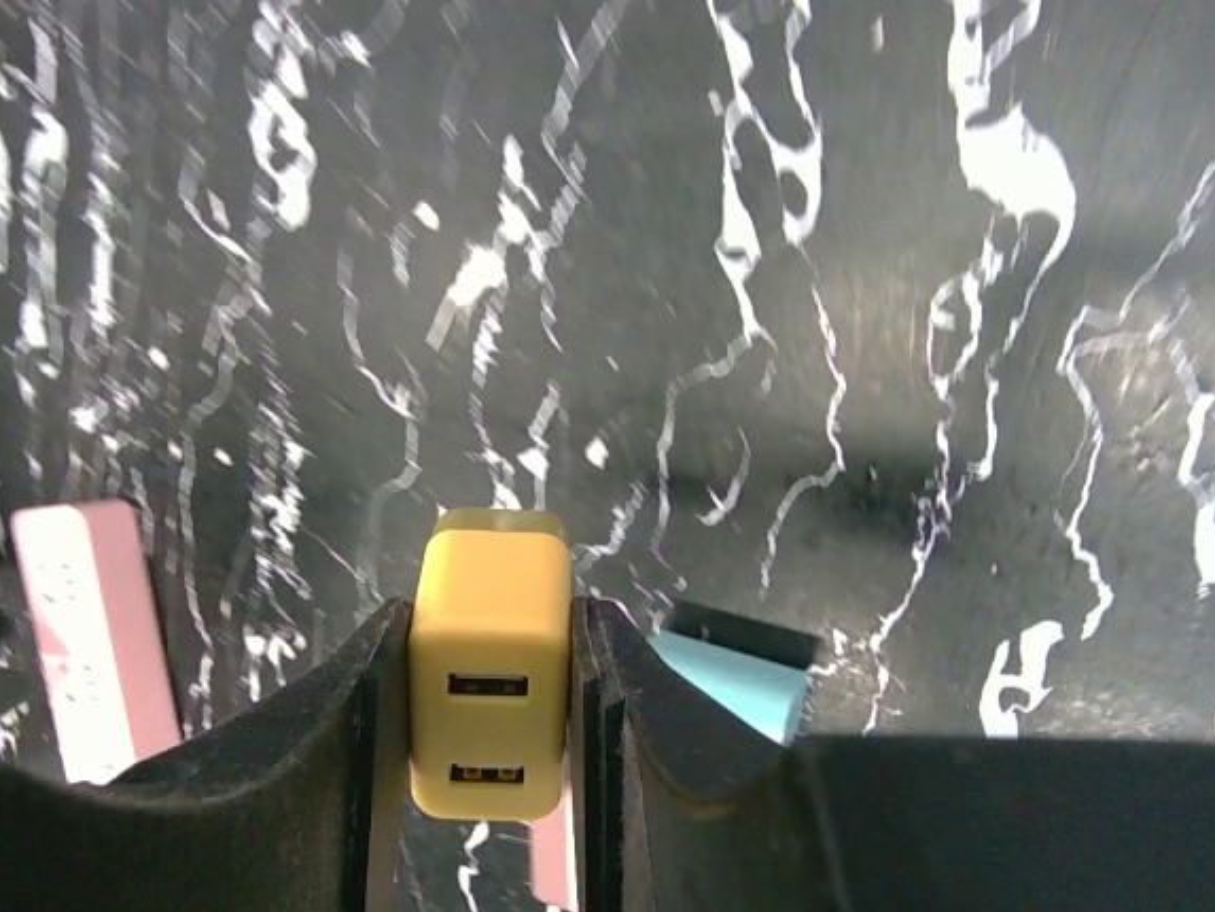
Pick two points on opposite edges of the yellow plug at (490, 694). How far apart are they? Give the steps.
Physical size ≈ 5.9 cm
Edges: (488, 819), (493, 509)
Apparent size = √((493 - 488)² + (819 - 509)²) = 310 px
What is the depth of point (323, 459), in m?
0.292
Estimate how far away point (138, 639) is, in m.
0.339
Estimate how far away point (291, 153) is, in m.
0.275
